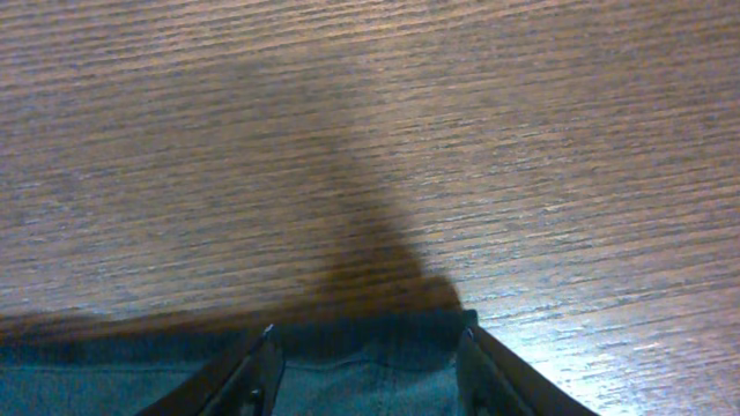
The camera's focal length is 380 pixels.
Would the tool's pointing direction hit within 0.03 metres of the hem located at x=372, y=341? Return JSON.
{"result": true}

